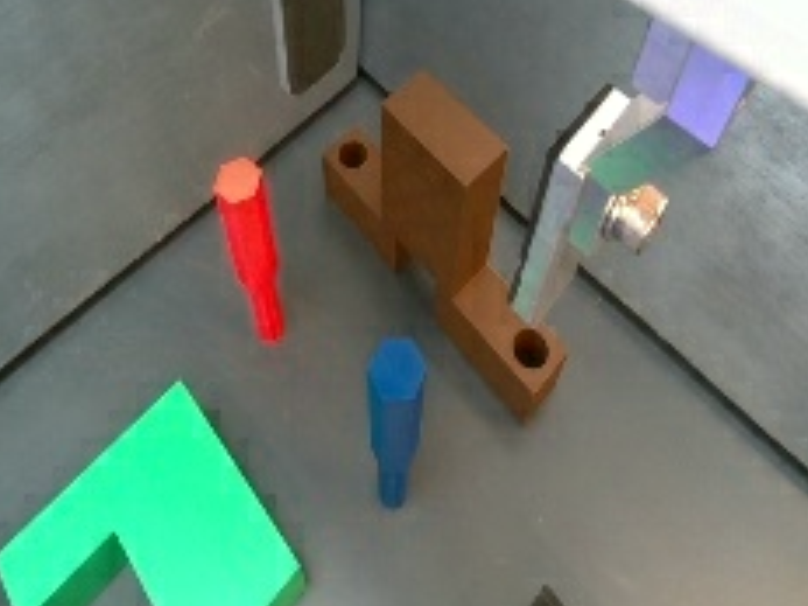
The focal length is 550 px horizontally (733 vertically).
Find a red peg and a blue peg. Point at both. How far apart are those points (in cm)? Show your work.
Red peg: at (250, 243), depth ≈ 26.8 cm
Blue peg: at (397, 418), depth ≈ 21.5 cm
Gap in the image plane ≈ 8.8 cm
Depth gap = 26.8 − 21.5 = 5.3 cm
Distance = √(gap in the image plane² + depth gap²) = √(8.8² + 5.3²) = 10.3 cm
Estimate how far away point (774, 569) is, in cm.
27.3
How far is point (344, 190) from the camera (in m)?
0.361
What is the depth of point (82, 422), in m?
0.309
